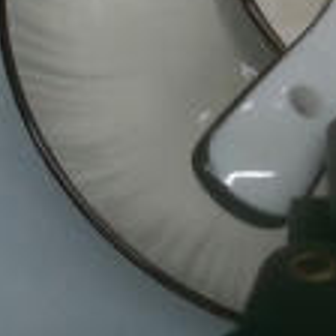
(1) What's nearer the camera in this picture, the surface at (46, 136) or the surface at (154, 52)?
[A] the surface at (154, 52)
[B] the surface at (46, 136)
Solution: [B]
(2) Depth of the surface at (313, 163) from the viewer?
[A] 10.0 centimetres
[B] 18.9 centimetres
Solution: [A]
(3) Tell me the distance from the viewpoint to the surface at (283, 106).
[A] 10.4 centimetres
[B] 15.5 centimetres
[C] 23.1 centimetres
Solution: [A]
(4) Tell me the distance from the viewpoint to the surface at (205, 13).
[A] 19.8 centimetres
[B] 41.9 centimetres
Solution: [A]
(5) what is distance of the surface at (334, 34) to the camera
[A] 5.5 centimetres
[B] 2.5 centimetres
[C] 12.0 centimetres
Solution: [C]
